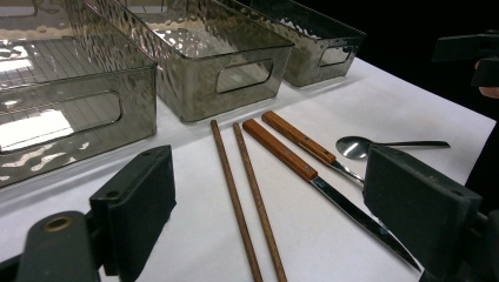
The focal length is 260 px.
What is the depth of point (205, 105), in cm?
27.4
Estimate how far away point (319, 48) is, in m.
0.36
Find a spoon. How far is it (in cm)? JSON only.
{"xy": [352, 145], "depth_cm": 30.4}
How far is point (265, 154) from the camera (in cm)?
26.7
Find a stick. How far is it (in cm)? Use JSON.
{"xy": [239, 215], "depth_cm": 20.2}
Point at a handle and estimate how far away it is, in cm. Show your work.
Pixel: (253, 128)
Edges: (244, 121), (313, 178)
Span in pixels = √((313 − 244)² + (178 − 121)²) = 89 px
Physical span ≈ 9.8 cm
Distance from the camera = focal length × physical span / span in pixels = 260 × 9.8 / 89 = 28.6 cm
